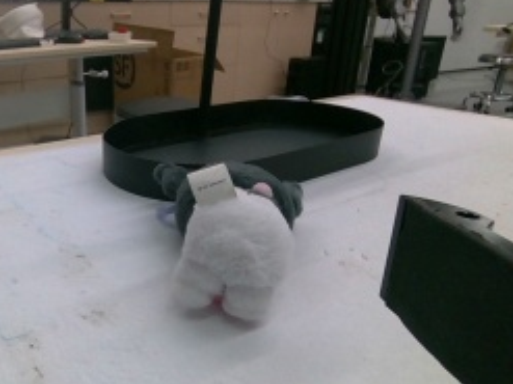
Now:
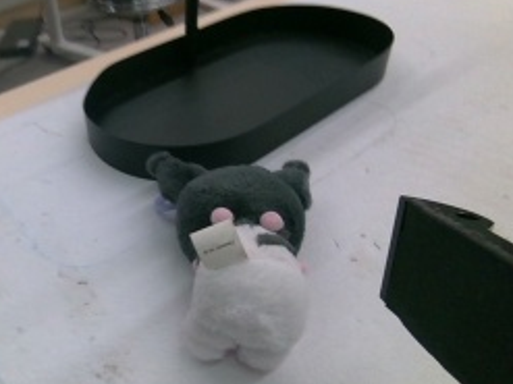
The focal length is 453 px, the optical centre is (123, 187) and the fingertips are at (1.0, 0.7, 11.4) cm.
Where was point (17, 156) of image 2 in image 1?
[36, 175]
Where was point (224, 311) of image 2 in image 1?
[212, 236]
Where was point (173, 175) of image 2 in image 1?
[176, 173]
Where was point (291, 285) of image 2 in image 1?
[276, 221]
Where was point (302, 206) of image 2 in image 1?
[294, 208]
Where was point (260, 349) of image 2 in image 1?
[244, 286]
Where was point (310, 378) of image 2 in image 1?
[293, 338]
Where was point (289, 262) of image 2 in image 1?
[275, 211]
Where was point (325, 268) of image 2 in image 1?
[313, 266]
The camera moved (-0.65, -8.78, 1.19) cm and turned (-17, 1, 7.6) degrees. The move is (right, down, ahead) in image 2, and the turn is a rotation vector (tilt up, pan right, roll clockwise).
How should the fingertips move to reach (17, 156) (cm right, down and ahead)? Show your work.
Match in image 1: (36, 175)
Lens distortion: small
Corrected for the turn = (36, 175) rotated by (17, -1, -7.6) degrees = (13, 49)
Parallax in y = 49 − 156 = -107 px
Pixels from centre = 49 − 187 = -138 px
Depth = (focal length × move down − pixels from centre × move ahead) / parallax = (453 × (-8.78) − (-138) × 1.19) / (-107) = (-3977.34 − (-164.22)) / (-107) = -3813.12 / (-107) = 35.6 cm
Right of the camera = (x − centre x) × depth / focal length = (17 − 123) × 35.6 / 453 = -8.3 cm
Down from the camera = (y − centre y) × depth / focal length = (156 − 187) × 35.6 / 453 = -2.4 cm
Offset = (right, down, depth) − fingertips = (-8.3, -2.4, 35.6) − (1.0, 0.7, 11.4) = (-9.3, -3.1, 24.2) cm
If I closed now, would that point be between the fingertips? no
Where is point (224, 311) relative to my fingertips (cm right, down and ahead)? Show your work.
Match in image 1: (212, 236)
Lens distortion: small
Corrected for the turn = (212, 236) rotated by (17, -1, -7.6) degrees = (202, 89)
Parallax in y = 89 − 311 = -222 px
Pixels from centre = 89 − 187 = -98 px
Depth = (focal length × move down − pixels from centre × move ahead) / parallax = (453 × (-8.78) − (-98) × 1.19) / (-222) = (-3977.34 − (-116.62)) / (-222) = -3860.72 / (-222) = 17.4 cm
Right of the camera = (x − centre x) × depth / focal length = (224 − 123) × 17.4 / 453 = 3.9 cm
Down from the camera = (y − centre y) × depth / focal length = (311 − 187) × 17.4 / 453 = 4.8 cm
Offset = (right, down, depth) − fingertips = (3.9, 4.8, 17.4) − (1.0, 0.7, 11.4) = (2.9, 4.1, 6.0) cm
If I closed now, would that point be between the fingertips? no
